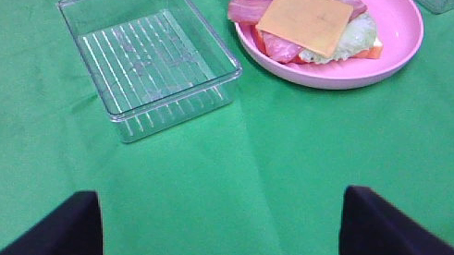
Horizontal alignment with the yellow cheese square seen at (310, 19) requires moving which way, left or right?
right

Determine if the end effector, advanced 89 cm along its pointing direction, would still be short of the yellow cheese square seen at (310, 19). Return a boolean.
False

